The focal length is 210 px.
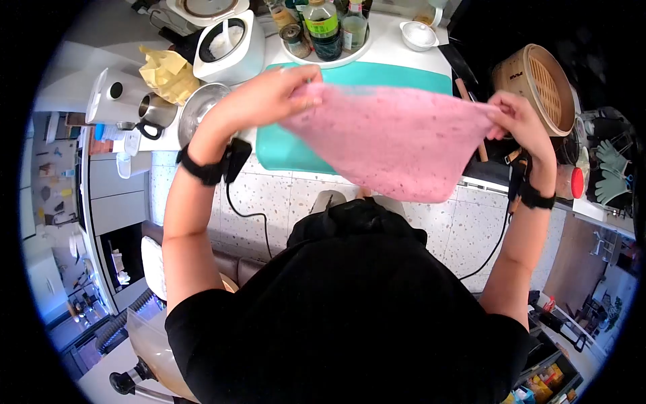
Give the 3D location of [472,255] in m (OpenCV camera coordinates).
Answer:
(1.163, 0.455, 1.434)

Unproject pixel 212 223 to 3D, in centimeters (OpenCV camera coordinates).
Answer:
(-105.8, 18.4, 156.1)

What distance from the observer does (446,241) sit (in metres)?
1.42

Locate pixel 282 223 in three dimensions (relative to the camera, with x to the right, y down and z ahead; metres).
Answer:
(-0.386, 0.161, 1.491)

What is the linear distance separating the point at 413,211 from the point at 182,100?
1468mm

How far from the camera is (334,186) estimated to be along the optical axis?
4.626 ft

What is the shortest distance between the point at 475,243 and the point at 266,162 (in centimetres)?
168.5

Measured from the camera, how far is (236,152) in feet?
0.85

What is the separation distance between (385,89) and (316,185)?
46.07 inches

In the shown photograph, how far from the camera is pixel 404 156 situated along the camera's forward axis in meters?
0.40

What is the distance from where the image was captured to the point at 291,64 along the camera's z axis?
22.07 inches

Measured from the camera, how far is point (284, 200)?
145.3cm

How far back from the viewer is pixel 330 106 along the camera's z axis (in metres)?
0.27

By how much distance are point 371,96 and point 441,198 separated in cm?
28.1

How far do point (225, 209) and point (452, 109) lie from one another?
5.519ft

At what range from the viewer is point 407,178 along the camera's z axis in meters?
0.45

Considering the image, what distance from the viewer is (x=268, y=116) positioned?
0.20 m
